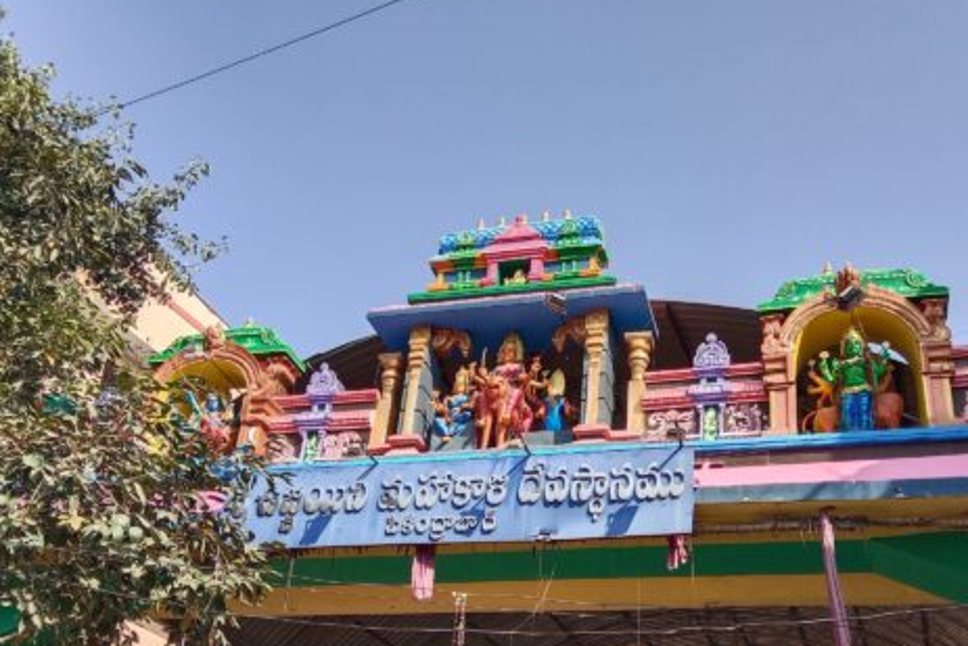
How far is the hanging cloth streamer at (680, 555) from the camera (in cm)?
725.0
